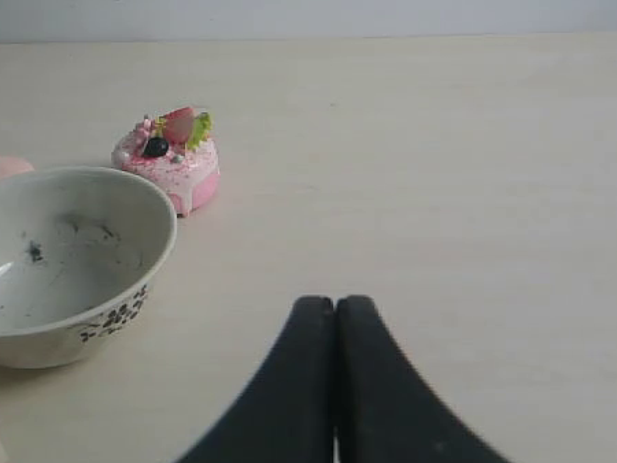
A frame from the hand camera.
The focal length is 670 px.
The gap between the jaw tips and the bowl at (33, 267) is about 300mm.
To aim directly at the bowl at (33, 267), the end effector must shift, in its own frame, down.
